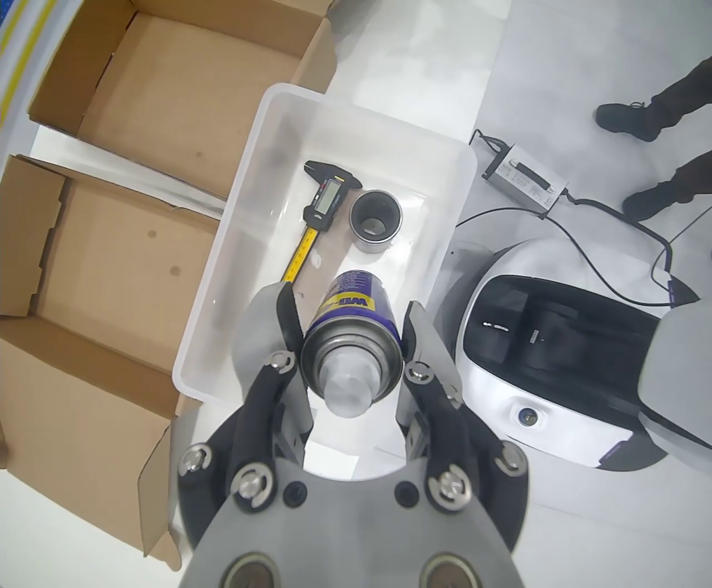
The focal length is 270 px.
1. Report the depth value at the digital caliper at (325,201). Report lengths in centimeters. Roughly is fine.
Its depth is about 31cm.
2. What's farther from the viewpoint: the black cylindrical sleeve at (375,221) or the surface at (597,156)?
The farther one is the surface at (597,156).
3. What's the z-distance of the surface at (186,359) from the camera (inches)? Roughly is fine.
Estimated at 10in.
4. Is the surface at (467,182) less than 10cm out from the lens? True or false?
false
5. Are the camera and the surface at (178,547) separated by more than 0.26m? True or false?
true
